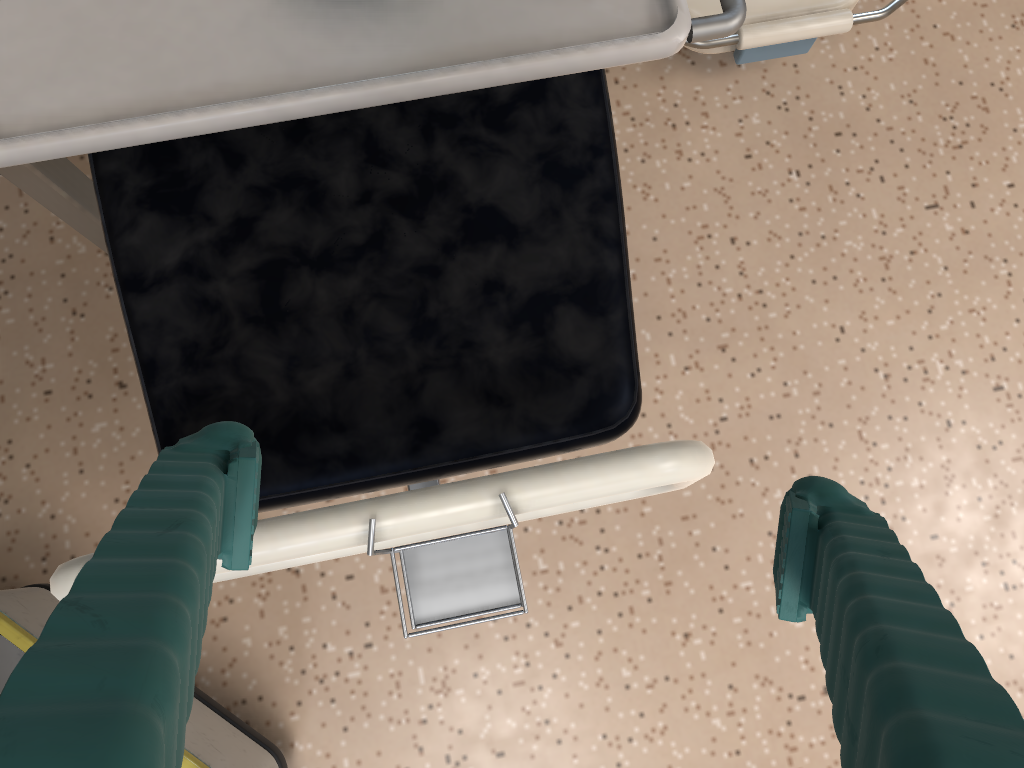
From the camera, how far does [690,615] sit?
4.318 feet

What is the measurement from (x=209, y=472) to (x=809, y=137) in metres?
1.491

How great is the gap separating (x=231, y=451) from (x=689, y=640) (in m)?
1.181

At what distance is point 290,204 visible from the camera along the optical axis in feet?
2.663

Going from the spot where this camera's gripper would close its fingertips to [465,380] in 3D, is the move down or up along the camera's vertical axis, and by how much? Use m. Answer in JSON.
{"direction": "up", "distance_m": 0.051}

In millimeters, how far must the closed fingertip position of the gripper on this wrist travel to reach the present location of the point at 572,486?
197

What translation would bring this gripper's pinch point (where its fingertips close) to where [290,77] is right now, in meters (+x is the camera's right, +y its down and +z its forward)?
(-0.154, -0.257, 0.241)

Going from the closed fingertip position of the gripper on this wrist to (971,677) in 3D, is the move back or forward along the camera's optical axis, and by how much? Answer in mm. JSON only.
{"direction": "back", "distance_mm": 161}

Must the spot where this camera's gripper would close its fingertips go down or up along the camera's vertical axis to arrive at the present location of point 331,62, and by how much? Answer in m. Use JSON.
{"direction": "up", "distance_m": 0.268}

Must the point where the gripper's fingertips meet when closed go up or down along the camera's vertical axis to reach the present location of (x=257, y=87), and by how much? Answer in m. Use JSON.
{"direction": "up", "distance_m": 0.249}

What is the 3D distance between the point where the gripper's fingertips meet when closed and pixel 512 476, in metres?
0.198

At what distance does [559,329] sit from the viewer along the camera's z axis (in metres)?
0.797

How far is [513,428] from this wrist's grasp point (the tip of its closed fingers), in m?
0.482

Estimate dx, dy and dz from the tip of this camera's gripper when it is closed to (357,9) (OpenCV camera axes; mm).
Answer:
(-110, -309, 252)

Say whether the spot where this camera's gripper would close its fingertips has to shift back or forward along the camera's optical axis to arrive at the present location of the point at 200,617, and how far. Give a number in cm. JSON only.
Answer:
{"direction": "back", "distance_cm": 12.9}

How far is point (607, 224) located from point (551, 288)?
9.4 centimetres

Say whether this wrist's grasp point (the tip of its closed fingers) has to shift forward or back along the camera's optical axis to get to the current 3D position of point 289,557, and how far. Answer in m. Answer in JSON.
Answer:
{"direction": "forward", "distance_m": 0.190}

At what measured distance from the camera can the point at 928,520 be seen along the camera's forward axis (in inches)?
53.39

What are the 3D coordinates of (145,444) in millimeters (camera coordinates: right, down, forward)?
(-625, 103, 1349)

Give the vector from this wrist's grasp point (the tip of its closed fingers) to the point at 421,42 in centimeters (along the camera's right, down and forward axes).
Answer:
(-6.5, -28.4, 24.8)
